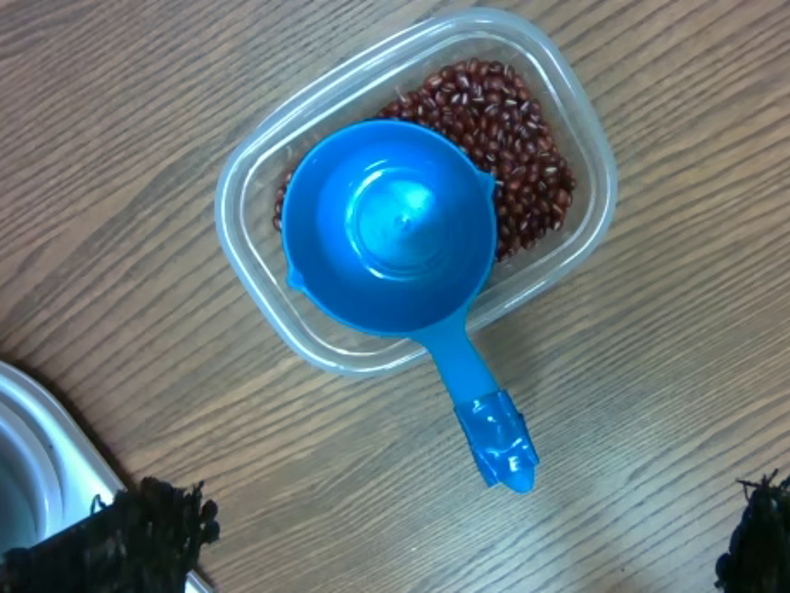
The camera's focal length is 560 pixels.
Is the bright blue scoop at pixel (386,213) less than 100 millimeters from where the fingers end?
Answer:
no
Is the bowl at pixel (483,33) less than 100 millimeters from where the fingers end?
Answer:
no
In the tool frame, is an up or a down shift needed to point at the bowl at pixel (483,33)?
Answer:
up
